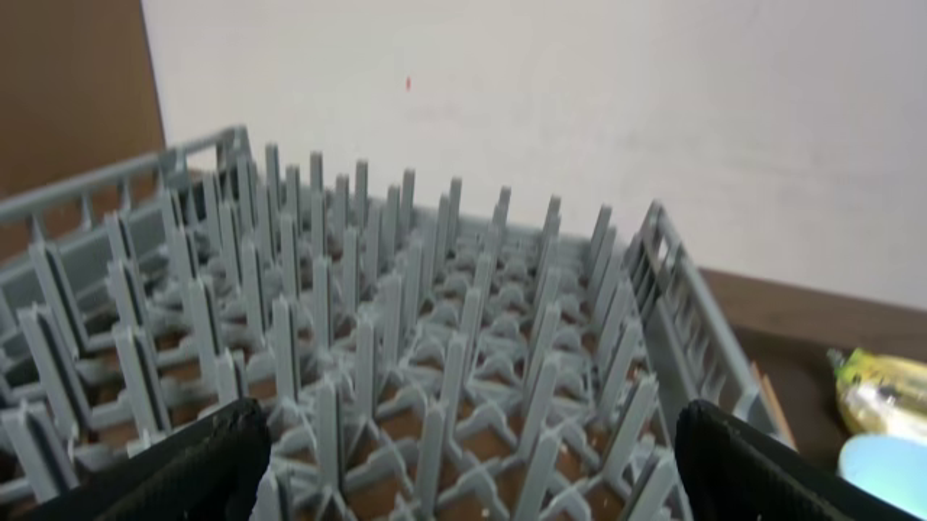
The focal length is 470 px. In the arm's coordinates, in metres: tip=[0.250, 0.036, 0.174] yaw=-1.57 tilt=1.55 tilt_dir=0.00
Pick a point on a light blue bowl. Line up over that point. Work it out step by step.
Light blue bowl: at (884, 460)
Where the gripper would land: below the picture
Offset right in the picture ≈ 0.289 m
Offset up in the picture ≈ 0.138 m
Picture right, in the arm's axes = (cos(yaw), sin(yaw)) = (cos(-1.57), sin(-1.57)) = (0.001, -1.000)
Picture up, in the arm's axes = (-sin(yaw), cos(yaw)) = (1.000, 0.001)
Move = offset right × picture right + offset up × picture up = 0.289 × (0.001, -1.000) + 0.138 × (1.000, 0.001) = (0.138, -0.289) m
Goal = tip + move = (0.250, 0.036) + (0.138, -0.289) = (0.388, -0.253) m
Distance to move = √(0.138² + (-0.289)²) = 0.320 m
Already lined up (within 0.02 m)? 0.320 ≥ 0.02, so no
